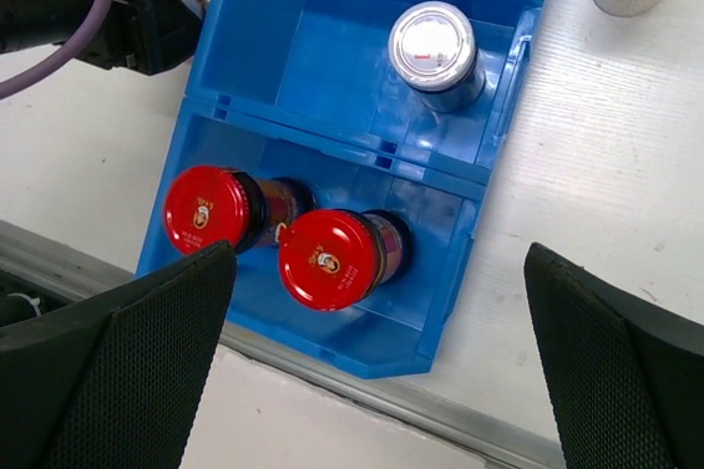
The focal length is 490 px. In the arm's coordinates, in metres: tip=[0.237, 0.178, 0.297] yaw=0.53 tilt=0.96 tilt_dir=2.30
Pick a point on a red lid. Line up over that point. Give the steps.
Red lid: pixel (328, 249)
Where the gripper would land: (473, 235)
Offset right in the image ~ -0.082 m
Offset up in the image ~ -0.009 m
Image right, in the arm's axes = (cos(yaw), sin(yaw)) = (cos(0.53), sin(0.53)) = (0.863, 0.506)
Image up, in the arm's axes = (-sin(yaw), cos(yaw)) = (-0.506, 0.863)
Move = offset right * image right + offset up * image up = -0.082 * (0.863, 0.506) + (-0.009) * (-0.506, 0.863) = (-0.066, -0.049) m
New position = tip + move = (0.237, 0.178) + (-0.066, -0.049) = (0.171, 0.129) m
Distance to move = sqrt((-0.066)**2 + (-0.049)**2) = 0.082 m
Lined up before moving (within 0.02 m)? 0.082 >= 0.02, so no
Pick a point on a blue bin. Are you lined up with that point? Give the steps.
Blue bin: pixel (297, 96)
Where the gripper would land: (473, 235)
Offset right in the image ~ -0.176 m
Offset up in the image ~ 0.129 m
Image right, in the arm's axes = (cos(yaw), sin(yaw)) = (cos(0.53), sin(0.53)) = (0.863, 0.506)
Image up, in the arm's axes = (-sin(yaw), cos(yaw)) = (-0.506, 0.863)
Move = offset right * image right + offset up * image up = -0.176 * (0.863, 0.506) + 0.129 * (-0.506, 0.863) = (-0.217, 0.022) m
New position = tip + move = (0.237, 0.178) + (-0.217, 0.022) = (0.020, 0.200) m
Distance to move = sqrt((-0.217)**2 + 0.022**2) = 0.218 m
Lined up (within 0.02 m)? 0.218 >= 0.02, so no
